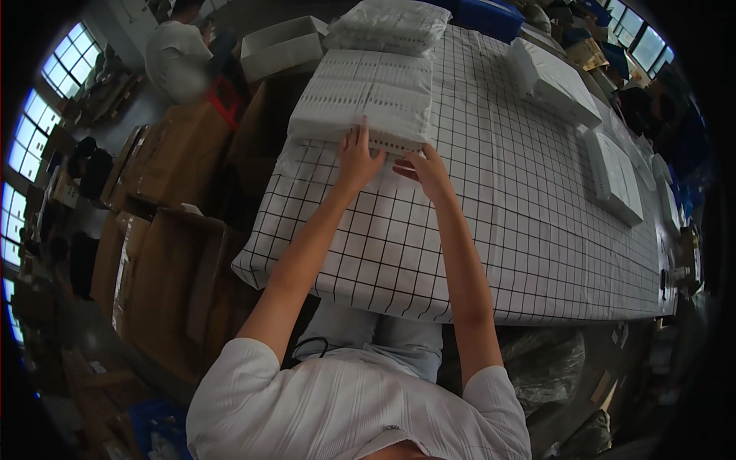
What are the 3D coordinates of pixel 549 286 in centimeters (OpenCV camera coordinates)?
(46.1, 12.0, 43.1)

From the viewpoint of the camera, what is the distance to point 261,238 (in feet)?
1.582

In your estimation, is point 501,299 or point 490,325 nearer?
point 490,325

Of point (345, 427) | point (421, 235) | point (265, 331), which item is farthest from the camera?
point (421, 235)

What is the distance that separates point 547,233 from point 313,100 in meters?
0.664

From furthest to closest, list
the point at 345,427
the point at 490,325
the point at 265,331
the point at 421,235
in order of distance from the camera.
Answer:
the point at 421,235
the point at 490,325
the point at 265,331
the point at 345,427

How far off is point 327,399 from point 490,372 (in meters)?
0.214

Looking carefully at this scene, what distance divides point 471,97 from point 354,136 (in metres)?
0.425

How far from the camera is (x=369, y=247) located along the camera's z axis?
0.476m

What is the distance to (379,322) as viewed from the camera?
1.844 feet

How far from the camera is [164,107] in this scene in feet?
2.449

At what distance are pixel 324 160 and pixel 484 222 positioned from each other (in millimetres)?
395

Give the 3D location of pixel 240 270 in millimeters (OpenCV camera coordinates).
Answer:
(-281, 78, 494)

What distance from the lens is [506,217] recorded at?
47.8 cm

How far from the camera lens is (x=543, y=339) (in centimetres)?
49.3

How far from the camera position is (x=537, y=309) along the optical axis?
42.1 cm

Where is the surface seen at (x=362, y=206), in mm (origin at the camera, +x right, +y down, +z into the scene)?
(3, -66, 498)

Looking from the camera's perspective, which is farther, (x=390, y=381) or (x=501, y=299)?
(x=501, y=299)

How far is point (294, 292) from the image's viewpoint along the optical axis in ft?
1.175

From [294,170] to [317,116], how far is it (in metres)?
0.136

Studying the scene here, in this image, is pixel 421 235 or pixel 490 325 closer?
pixel 490 325

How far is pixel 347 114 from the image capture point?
46.7cm

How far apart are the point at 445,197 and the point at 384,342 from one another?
1.233 feet
